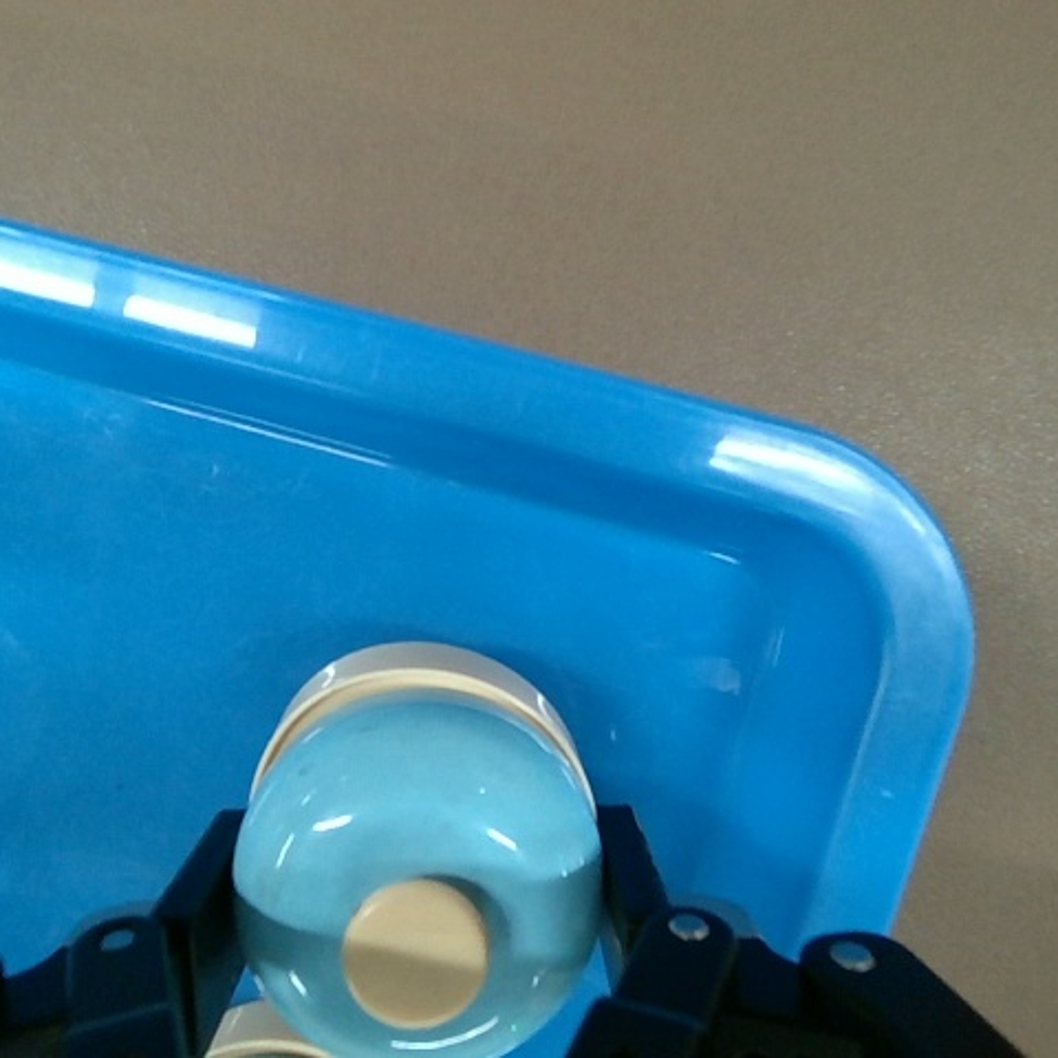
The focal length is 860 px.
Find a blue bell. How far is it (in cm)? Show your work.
Pixel: (422, 865)
Edges: (234, 849), (600, 849)
Size in the image = 600 - 234 = 366 px
Actual size ≈ 5.3 cm
Depth = focal length · actual size / size in the image = 860 · 5.3 / 366 = 12.5 cm
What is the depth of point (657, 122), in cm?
15.8
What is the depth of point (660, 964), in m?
0.105
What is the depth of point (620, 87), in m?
0.158
